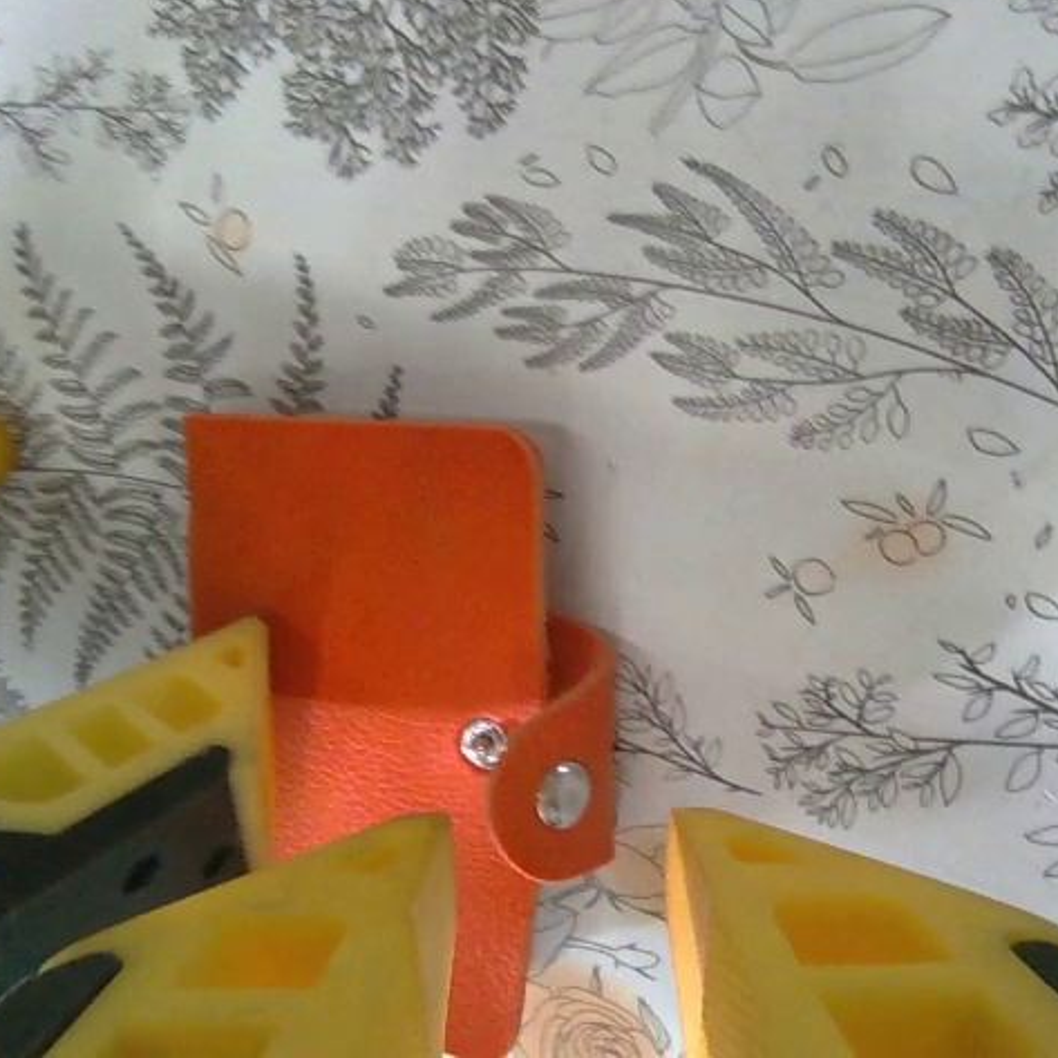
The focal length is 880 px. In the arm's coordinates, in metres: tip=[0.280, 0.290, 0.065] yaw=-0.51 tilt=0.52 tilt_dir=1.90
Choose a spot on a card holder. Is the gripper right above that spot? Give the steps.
Card holder: pixel (376, 591)
Going straight down, the gripper lands at: (683, 711)
Error right in the picture ~ -0.049 m
Error up in the picture ~ 0.020 m
Picture right, in the arm's axes = (cos(yaw), sin(yaw)) = (cos(-0.51), sin(-0.51)) = (0.873, -0.488)
Picture up, in the arm's axes = (-sin(yaw), cos(yaw)) = (0.488, 0.873)
Move = error right * picture right + error up * picture up = -0.049 * (0.873, -0.488) + 0.020 * (0.488, 0.873) = (-0.033, 0.041) m
Goal = tip + move = (0.280, 0.290) + (-0.033, 0.041) = (0.247, 0.331) m
Length of the move = sqrt((-0.033)**2 + 0.041**2) = 0.053 m
Lined up (within 0.02 m)? 0.053 >= 0.02, so no
